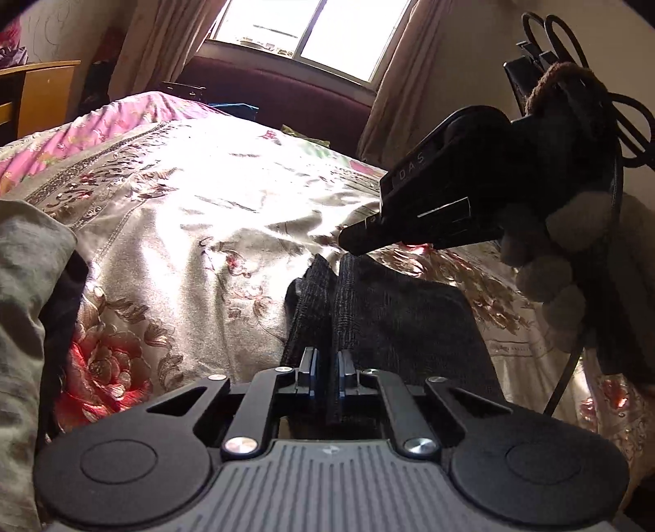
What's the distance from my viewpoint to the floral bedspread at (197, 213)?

33.5 cm.

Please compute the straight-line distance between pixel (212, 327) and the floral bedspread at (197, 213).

17.8 cm.

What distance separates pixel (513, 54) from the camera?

149.1 cm.

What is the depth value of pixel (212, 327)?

22.0 cm.

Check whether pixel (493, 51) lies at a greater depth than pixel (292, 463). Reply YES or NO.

YES.

